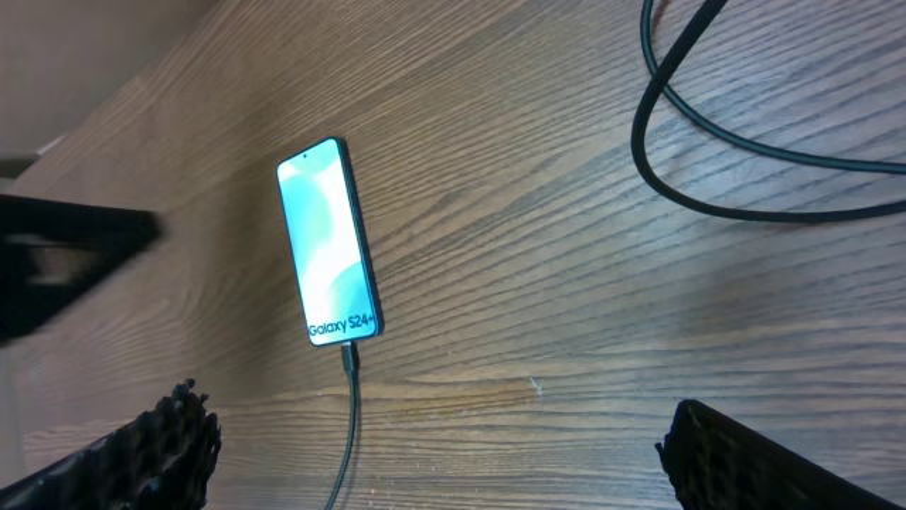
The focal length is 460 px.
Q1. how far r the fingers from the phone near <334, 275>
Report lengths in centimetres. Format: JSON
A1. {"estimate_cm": 28.3}

